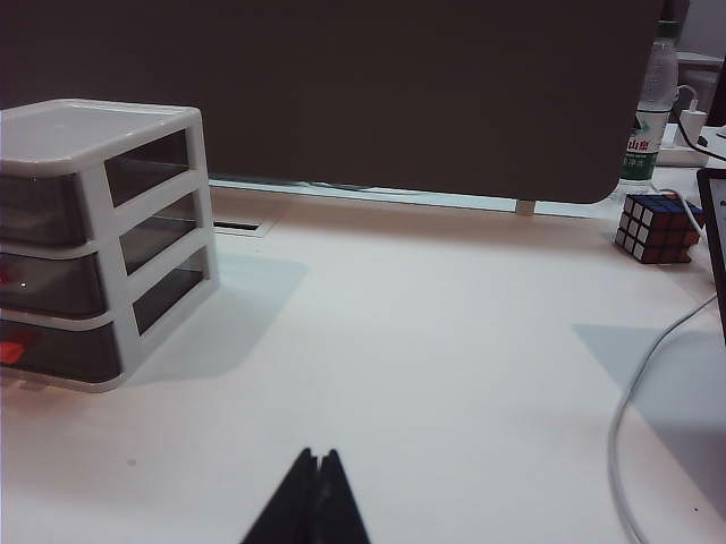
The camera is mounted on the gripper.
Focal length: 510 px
the drawer @ <103, 238> offset from gripper (L/R):
15.9 centimetres to the left.
forward distance from the gripper tips along the gripper's axis to the drawer @ <103, 238>:
21.6 centimetres.
